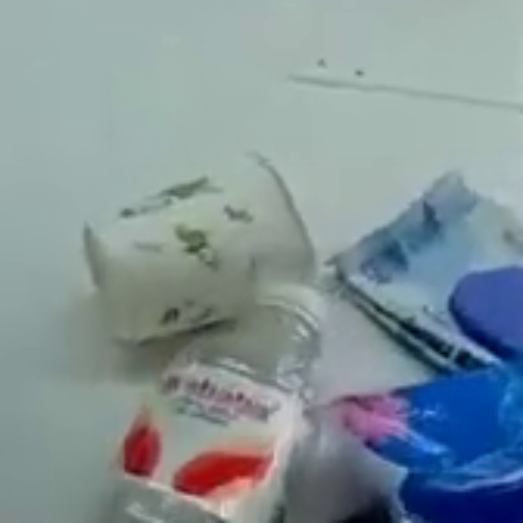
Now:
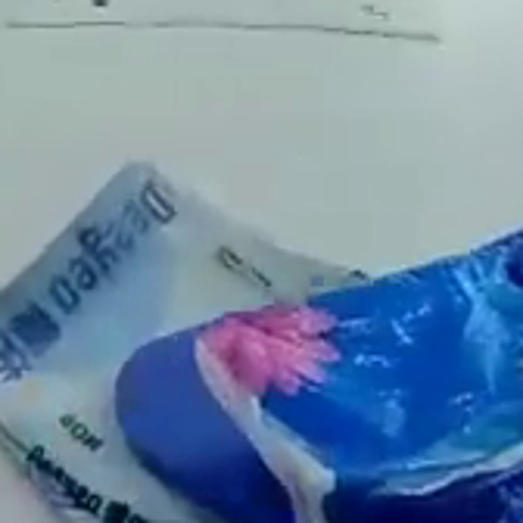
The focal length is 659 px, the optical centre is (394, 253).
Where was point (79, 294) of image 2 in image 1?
[419, 243]
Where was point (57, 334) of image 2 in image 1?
[405, 265]
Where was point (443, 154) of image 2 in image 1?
out of view
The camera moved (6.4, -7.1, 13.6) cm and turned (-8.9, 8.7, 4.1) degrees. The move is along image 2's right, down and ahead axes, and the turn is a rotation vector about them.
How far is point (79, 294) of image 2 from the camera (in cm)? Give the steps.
In image 1: (419, 243)
Lens distortion: too large to triangulate
Depth ≈ 19.9 cm
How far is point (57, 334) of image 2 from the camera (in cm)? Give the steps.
In image 1: (405, 265)
Lens distortion: too large to triangulate
Depth ≈ 19.1 cm
